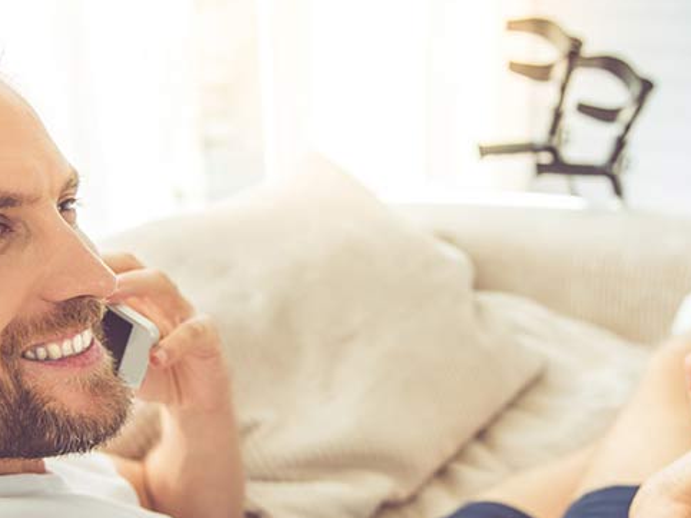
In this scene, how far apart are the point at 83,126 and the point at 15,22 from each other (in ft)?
0.80

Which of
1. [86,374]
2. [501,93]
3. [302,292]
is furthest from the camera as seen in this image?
[501,93]

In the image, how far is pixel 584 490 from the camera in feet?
4.21

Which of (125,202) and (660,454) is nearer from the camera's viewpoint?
(660,454)

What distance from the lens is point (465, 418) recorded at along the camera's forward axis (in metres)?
1.52

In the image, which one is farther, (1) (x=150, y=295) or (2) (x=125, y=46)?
(2) (x=125, y=46)

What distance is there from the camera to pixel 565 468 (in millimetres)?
1368

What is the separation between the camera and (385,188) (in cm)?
318

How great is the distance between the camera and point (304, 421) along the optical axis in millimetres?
1385

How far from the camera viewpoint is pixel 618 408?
1.60m

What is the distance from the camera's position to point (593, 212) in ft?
6.64

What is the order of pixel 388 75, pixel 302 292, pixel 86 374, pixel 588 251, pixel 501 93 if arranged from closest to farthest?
1. pixel 86 374
2. pixel 302 292
3. pixel 588 251
4. pixel 388 75
5. pixel 501 93

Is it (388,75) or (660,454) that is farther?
(388,75)

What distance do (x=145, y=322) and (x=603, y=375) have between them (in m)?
0.87

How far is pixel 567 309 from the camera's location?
1942mm

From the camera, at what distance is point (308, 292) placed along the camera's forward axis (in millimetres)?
1505

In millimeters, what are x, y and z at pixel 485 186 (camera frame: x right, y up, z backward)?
(461, 238, -3669)

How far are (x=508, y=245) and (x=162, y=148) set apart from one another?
0.74 meters

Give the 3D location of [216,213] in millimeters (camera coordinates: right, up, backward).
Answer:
(-181, 63, -1551)

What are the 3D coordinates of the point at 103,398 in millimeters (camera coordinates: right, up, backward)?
(-195, -112, -884)

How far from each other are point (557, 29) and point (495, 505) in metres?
1.12

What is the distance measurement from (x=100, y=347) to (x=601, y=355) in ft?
3.44

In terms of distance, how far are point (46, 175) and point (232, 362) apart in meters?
0.55
